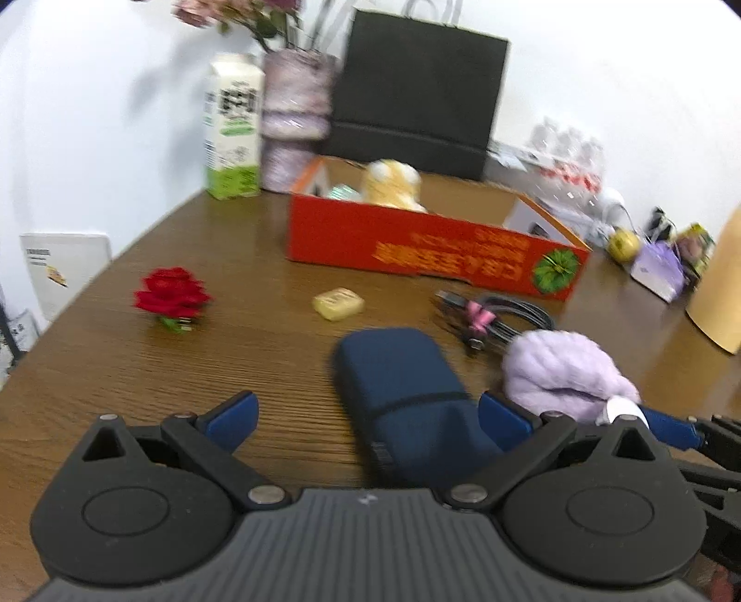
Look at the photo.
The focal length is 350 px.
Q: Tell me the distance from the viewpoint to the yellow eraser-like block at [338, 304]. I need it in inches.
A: 10.7
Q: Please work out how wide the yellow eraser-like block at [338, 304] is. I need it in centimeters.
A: 3.7
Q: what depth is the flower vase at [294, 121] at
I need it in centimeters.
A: 45.6
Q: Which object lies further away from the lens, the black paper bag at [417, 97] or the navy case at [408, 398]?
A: black paper bag
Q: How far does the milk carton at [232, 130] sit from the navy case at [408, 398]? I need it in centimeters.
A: 45.3
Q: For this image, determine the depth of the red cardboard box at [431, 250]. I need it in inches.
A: 12.8
